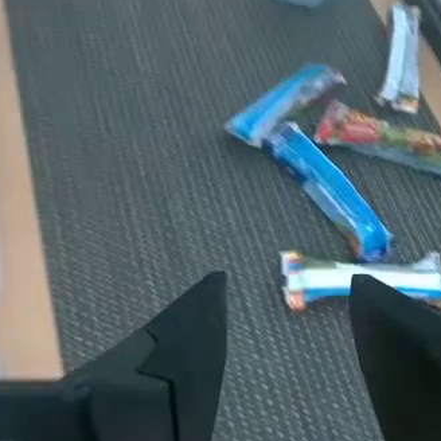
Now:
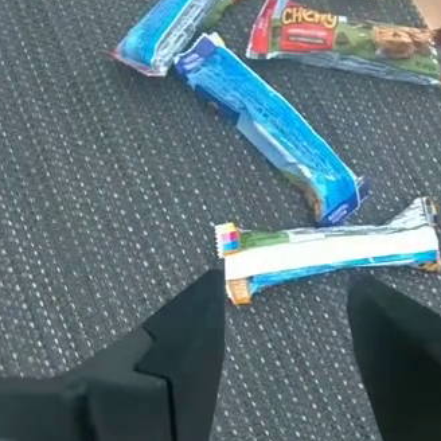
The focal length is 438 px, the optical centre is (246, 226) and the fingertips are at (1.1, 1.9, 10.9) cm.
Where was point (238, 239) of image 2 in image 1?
[299, 263]
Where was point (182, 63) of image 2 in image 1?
[270, 139]
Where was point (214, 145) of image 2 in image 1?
[286, 198]
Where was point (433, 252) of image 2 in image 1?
out of view
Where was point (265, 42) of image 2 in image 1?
[329, 133]
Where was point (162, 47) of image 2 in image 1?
[257, 127]
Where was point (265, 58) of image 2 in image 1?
[328, 144]
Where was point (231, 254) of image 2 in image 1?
[293, 274]
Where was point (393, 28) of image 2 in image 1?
[420, 133]
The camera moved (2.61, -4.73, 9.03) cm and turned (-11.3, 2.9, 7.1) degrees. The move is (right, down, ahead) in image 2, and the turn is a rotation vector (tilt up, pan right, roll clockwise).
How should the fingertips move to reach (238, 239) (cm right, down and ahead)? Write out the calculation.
Match in image 1: (299, 263)
Lens distortion: small
With the camera's turn undone = (299, 263) rotated by (11.3, -2.9, -7.1) degrees = (276, 171)
Shift in y = 171 - 239 = -68 px
Pixels from centre = 171 - 226 = -55 px
Depth = (focal length · move down - pixels from centre · move ahead) / shift = (438 · (-4.73) - (-55) · 9.03) / (-68) = (-2071.74 - (-496.65)) / (-68) = -1575.09 / (-68) = 23.2 cm
Right of the camera = (x - centre x) · depth / focal length = (238 - 246) · 23.2 / 438 = -0.4 cm
Down from the camera = (y - centre y) · depth / focal length = (239 - 226) · 23.2 / 438 = 0.7 cm
Offset = (right, down, depth) - fingertips = (-0.4, 0.7, 23.2) - (1.1, 1.9, 10.9) = (-1.5, -1.2, 12.3) cm
Between the fingers? no
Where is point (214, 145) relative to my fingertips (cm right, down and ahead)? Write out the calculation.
Match in image 1: (286, 198)
Lens distortion: small
With the camera's turn undone = (286, 198) rotated by (11.3, -2.9, -7.1) degrees = (255, 106)
Shift in x = 255 - 214 = 41 px
Pixels from centre = 255 - 246 = 9 px
Depth = (focal length · move right - pixels from centre · move ahead) / shift = (438 · 2.61 - 9 · 9.03) / 41 = (1143.18 - 81.27) / 41 = 1061.91 / 41 = 25.9 cm
Right of the camera = (x - centre x) · depth / focal length = (214 - 246) · 25.9 / 438 = -1.9 cm
Down from the camera = (y - centre y) · depth / focal length = (145 - 226) · 25.9 / 438 = -4.8 cm
Offset = (right, down, depth) - fingertips = (-1.9, -4.8, 25.9) - (1.1, 1.9, 10.9) = (-3.0, -6.7, 15.0) cm
Between the fingers? no
